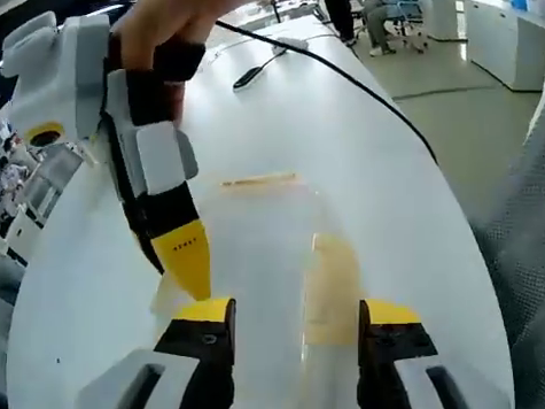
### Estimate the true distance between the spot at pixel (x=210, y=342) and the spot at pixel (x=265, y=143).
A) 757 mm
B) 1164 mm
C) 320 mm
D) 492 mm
C

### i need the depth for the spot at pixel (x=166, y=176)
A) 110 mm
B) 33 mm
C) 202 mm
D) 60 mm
A

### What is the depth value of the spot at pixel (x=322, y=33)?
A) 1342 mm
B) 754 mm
B

